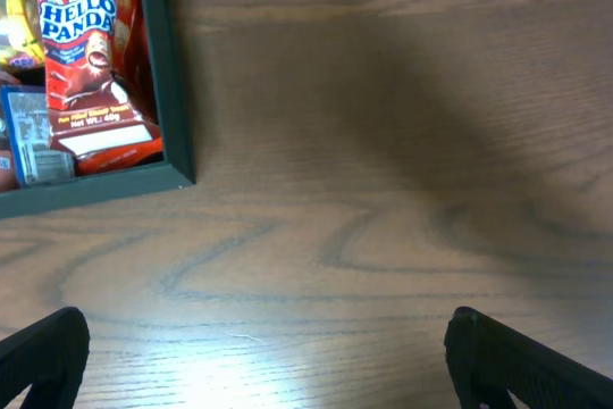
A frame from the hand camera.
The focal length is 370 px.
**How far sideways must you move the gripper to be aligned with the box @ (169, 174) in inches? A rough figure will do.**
Laterally, the box lies away from the gripper tips by 3in left.

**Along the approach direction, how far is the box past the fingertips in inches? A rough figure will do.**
Only counting the approach direction, the box is forward of the fingertip plane by 7in.

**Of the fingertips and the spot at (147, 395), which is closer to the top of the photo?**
The fingertips are closer to the top edge than the spot at (147, 395).

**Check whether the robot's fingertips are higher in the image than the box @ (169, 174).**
No.

